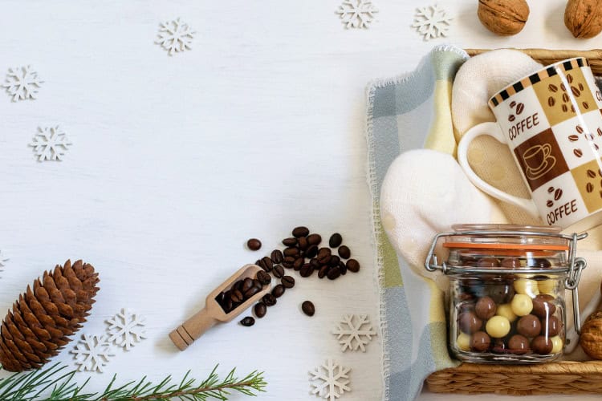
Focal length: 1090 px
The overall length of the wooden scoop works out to 90 mm.
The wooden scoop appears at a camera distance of 855 mm.
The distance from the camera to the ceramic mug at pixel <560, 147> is 817 mm.
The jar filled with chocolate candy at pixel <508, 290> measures 98 mm across.
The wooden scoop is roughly 25 mm across.
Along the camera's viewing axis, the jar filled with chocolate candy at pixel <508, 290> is 765 mm out.
